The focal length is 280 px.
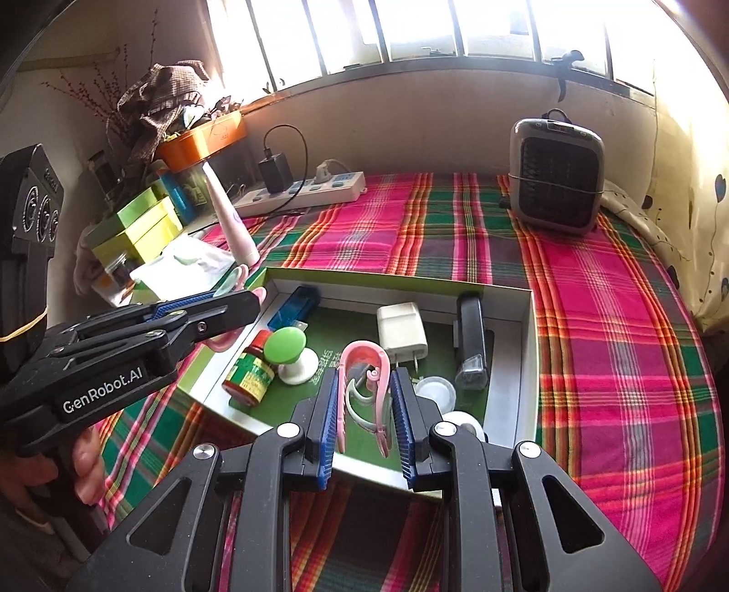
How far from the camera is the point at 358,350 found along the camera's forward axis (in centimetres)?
12.1

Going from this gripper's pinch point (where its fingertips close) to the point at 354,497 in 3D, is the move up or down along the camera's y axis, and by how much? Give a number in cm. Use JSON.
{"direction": "down", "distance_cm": 7.9}

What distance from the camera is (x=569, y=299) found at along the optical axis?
0.673ft

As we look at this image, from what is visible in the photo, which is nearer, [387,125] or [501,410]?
[501,410]

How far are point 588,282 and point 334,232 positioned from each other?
0.309 meters

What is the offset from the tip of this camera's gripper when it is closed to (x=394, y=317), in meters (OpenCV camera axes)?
(0.023, -0.028, 0.076)

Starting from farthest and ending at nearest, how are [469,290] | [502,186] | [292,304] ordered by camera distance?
[502,186] > [292,304] > [469,290]

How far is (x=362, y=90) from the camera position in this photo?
1.400 feet

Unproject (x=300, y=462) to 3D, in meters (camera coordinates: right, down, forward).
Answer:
(-0.017, 0.045, 0.070)

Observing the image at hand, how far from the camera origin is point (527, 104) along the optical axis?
32.0cm

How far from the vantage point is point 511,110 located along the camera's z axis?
0.343 metres

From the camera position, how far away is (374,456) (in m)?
0.157

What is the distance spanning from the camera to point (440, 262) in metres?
0.276

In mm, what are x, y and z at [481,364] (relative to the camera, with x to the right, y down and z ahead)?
(72, 35, 157)

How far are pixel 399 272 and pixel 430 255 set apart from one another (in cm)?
4.0

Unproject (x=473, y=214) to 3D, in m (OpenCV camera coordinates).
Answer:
(0.145, -0.119, 0.332)

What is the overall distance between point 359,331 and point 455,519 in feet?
0.619

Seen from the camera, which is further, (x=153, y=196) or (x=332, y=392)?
(x=153, y=196)

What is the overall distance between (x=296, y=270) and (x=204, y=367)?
12.1 cm

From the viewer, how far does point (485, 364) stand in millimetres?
156

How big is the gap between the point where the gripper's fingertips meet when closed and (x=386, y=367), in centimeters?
2.0

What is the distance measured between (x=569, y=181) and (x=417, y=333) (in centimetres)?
24.8

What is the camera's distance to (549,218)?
0.868 feet

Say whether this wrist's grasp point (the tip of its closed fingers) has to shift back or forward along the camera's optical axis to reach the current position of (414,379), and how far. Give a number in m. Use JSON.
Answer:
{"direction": "forward", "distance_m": 0.060}

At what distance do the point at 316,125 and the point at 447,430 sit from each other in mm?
624

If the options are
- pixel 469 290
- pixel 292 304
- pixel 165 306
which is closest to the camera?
pixel 165 306

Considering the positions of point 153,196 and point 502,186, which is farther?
point 153,196
